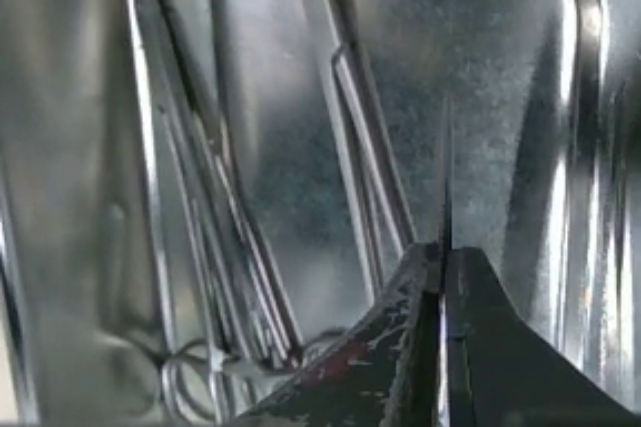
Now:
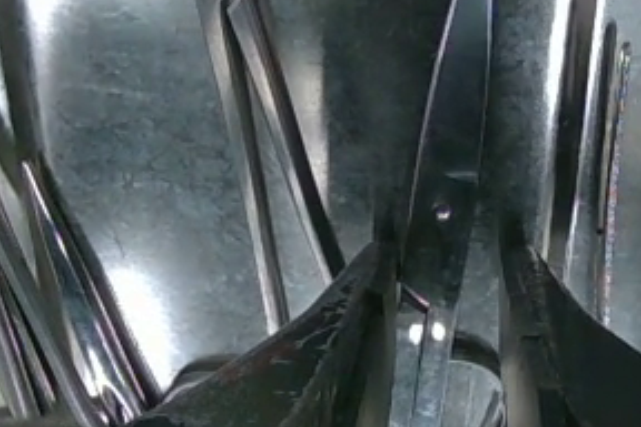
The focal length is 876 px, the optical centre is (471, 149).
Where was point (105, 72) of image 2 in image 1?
[273, 94]
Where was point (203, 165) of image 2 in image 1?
[328, 165]
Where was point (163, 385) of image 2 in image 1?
[300, 335]
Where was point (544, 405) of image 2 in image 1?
on the gripper
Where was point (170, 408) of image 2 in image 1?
on the gripper
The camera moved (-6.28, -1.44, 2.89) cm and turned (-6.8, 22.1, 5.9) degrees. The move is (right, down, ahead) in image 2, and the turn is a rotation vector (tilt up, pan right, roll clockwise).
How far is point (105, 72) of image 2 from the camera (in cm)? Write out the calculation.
Match in image 1: (273, 94)
Lens distortion: small
With the camera's turn undone = (273, 94) rotated by (6.8, -22.1, -5.9) degrees = (-157, 11)
Disparity in x = -157 - 105 = -262 px
Pixels from centre = -157 - 471 = -628 px
Depth = (focal length * move right - pixels from centre * move ahead) / disparity = (876 * (-6.28) - (-628) * 2.89) / (-262) = (-5501.28 - (-1814.92)) / (-262) = -3686.36 / (-262) = 14.1 cm
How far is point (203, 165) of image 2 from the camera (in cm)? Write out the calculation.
Match in image 1: (328, 165)
Lens distortion: small
With the camera's turn undone = (328, 165) rotated by (6.8, -22.1, -5.9) degrees = (-67, 90)
Disparity in x = -67 - 203 = -270 px
Pixels from centre = -67 - 471 = -538 px
Depth = (focal length * move right - pixels from centre * move ahead) / disparity = (876 * (-6.28) - (-538) * 2.89) / (-270) = (-5501.28 - (-1554.82)) / (-270) = -3946.46 / (-270) = 14.6 cm
